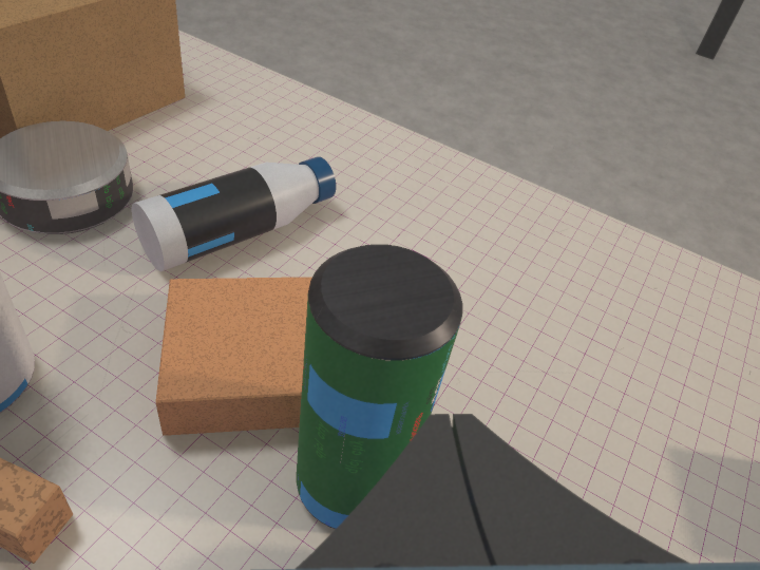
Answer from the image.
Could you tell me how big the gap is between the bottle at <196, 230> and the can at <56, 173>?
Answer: 1.1 inches.
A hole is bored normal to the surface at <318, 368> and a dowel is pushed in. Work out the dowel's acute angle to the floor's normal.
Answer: 90°.
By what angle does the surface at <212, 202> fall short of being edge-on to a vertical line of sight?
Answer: 62°.
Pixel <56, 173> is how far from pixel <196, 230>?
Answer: 3.9 inches.
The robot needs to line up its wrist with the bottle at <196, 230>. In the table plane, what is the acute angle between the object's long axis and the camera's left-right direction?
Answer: 38°.
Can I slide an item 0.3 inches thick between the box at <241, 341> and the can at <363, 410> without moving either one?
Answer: No.
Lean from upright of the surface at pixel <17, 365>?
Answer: 0°.
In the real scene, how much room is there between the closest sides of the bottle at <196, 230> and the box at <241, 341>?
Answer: 1.0 inches.
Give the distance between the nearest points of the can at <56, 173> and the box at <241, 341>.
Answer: 3.6 inches.
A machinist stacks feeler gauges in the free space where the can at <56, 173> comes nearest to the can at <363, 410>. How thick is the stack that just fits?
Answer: 8.2 inches.
